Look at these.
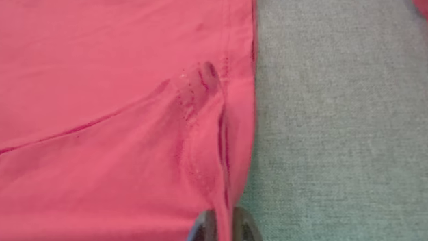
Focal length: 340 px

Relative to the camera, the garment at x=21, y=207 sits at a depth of 13 cm.
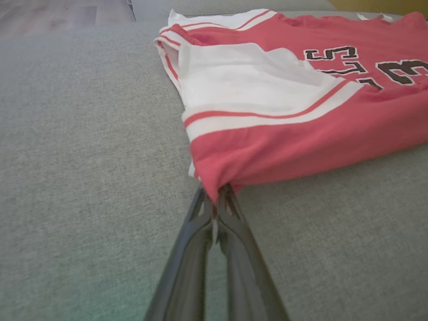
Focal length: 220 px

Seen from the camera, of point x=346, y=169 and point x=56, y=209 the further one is point x=346, y=169.
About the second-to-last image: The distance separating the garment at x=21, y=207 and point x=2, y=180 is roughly 2 cm.
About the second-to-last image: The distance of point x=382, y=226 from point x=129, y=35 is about 16 cm.
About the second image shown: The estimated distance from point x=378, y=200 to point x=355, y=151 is 3 cm.
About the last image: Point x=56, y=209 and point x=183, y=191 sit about 7 cm from each other.
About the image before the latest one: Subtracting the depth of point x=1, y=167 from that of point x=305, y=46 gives 4 cm.
